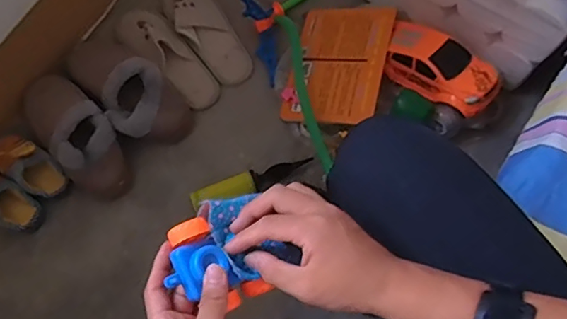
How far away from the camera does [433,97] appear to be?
97.9cm

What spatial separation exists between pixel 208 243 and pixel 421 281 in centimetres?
17.2

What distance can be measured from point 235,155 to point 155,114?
0.552 ft

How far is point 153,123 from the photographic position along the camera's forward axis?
3.183 feet

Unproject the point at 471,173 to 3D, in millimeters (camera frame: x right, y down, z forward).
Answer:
(167, 15, 477)

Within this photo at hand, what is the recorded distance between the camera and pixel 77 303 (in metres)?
0.868

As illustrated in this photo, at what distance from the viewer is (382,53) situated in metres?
1.006

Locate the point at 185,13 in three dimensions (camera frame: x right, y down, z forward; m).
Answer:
(-0.199, -0.288, 1.064)

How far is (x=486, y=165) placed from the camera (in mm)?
1017

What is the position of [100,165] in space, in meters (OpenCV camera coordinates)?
(-0.337, 0.013, 0.926)

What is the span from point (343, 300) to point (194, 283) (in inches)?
4.74

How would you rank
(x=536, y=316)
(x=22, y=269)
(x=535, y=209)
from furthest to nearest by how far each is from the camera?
(x=22, y=269)
(x=535, y=209)
(x=536, y=316)

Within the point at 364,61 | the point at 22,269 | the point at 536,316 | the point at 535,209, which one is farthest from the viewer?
the point at 364,61

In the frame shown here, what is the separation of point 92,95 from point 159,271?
2.167 feet

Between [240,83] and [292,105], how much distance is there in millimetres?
118

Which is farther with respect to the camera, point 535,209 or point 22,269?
point 22,269

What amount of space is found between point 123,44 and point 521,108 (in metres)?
0.798

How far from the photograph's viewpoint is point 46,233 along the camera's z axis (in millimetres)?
905

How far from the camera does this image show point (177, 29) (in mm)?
1054

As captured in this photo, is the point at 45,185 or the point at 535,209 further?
the point at 45,185

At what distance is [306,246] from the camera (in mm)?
400

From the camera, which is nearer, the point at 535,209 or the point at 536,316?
the point at 536,316

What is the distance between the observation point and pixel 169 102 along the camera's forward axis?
989 millimetres
